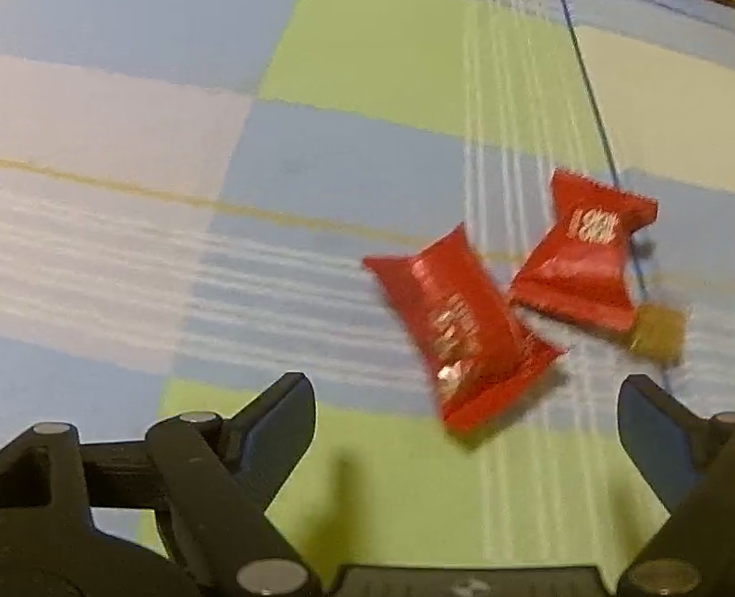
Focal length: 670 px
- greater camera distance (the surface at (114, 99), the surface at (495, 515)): The surface at (114, 99)
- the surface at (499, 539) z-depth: 0.189 metres
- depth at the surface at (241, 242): 0.242 metres
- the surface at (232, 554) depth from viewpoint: 0.070 metres
